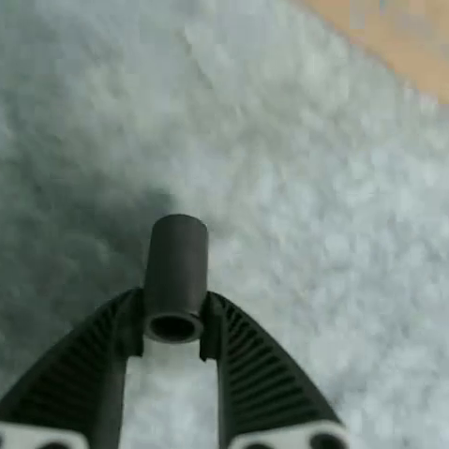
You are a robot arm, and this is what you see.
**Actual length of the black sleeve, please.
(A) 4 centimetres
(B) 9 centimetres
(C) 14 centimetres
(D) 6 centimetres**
A

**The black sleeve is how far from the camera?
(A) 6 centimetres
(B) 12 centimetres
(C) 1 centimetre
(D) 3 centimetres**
B

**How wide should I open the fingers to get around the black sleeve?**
2 centimetres.

